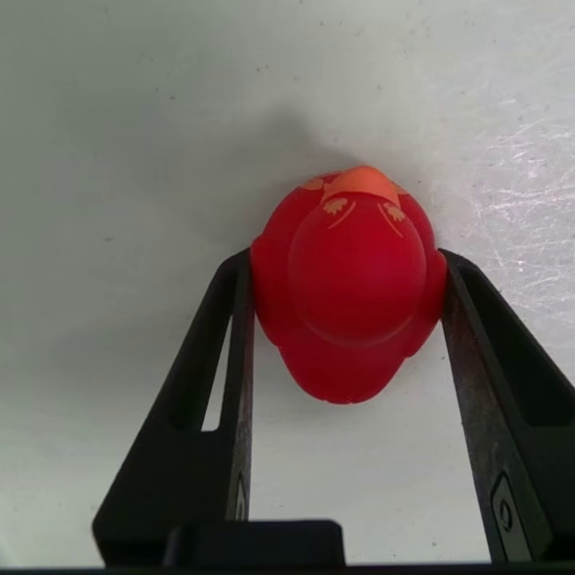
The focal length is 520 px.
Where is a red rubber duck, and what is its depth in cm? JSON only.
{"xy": [349, 299], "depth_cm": 8.8}
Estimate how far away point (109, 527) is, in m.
0.064
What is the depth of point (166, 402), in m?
0.080
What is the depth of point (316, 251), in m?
0.087
